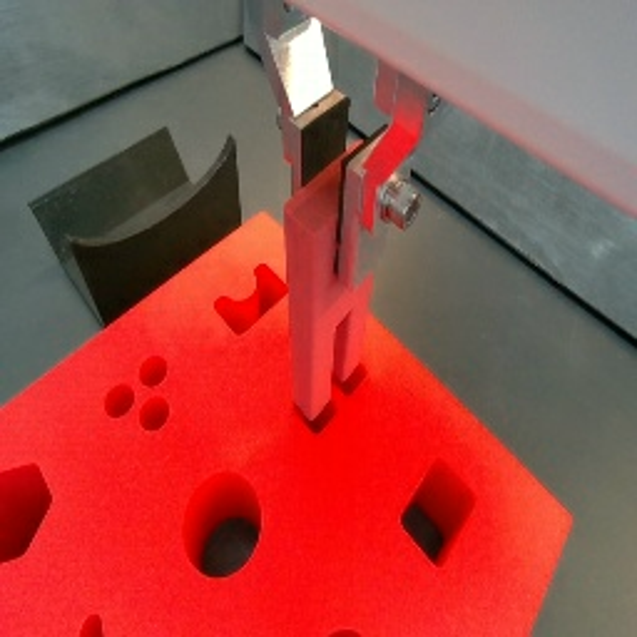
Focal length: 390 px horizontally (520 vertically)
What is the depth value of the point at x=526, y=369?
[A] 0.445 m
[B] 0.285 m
B
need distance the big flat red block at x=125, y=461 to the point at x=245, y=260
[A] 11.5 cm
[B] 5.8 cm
A
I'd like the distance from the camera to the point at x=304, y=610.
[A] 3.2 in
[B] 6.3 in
B
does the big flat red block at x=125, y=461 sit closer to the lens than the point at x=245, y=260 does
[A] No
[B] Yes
B
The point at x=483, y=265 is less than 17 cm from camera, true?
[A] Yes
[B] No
B
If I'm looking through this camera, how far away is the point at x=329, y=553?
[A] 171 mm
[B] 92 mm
A
